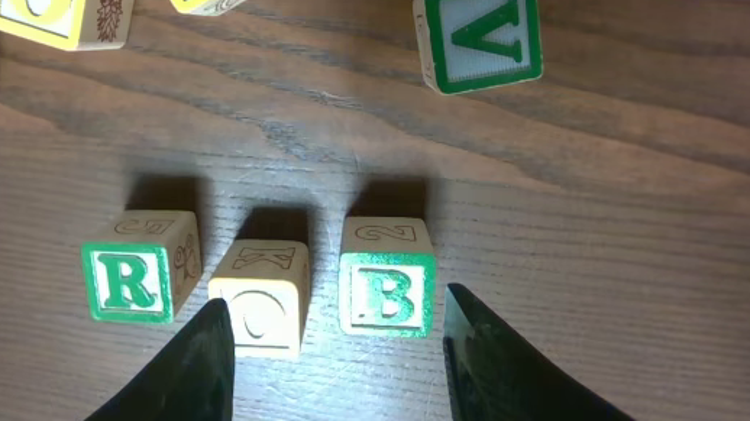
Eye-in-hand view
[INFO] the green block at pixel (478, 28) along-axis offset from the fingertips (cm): 5.9
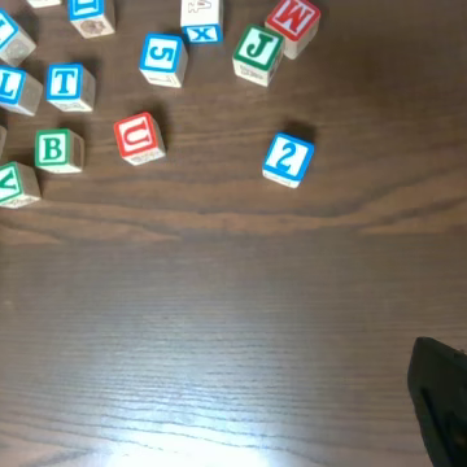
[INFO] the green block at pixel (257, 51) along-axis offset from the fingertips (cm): 27.1
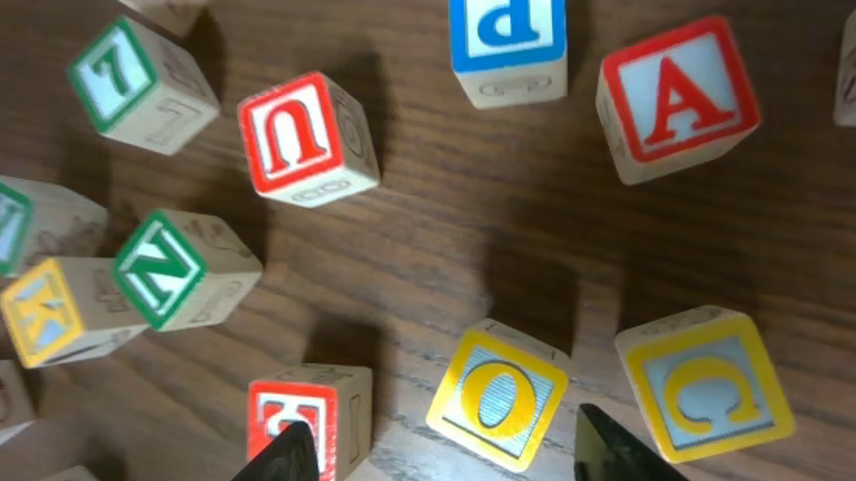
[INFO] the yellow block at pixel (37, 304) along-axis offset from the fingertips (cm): 8.1
